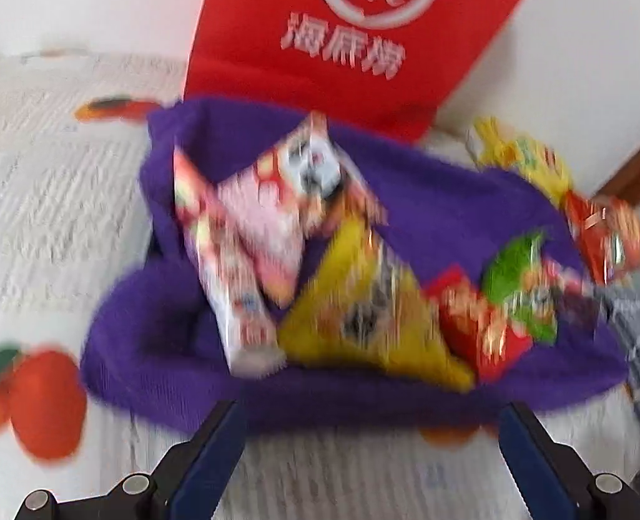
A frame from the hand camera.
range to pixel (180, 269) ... 6.3 inches
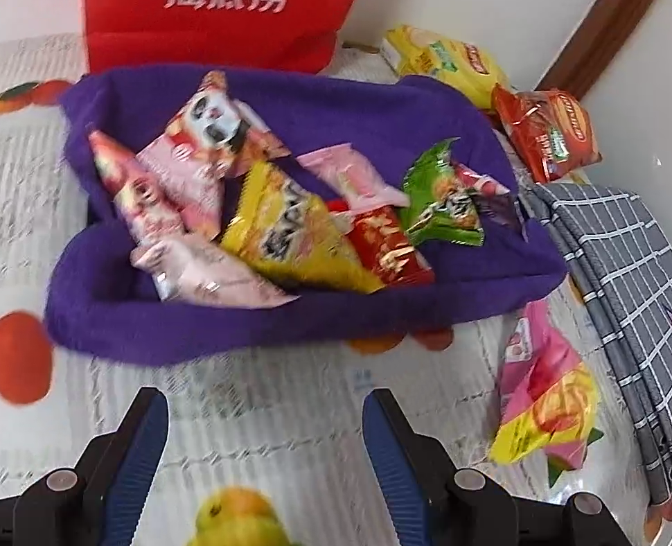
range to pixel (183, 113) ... 8.9 inches
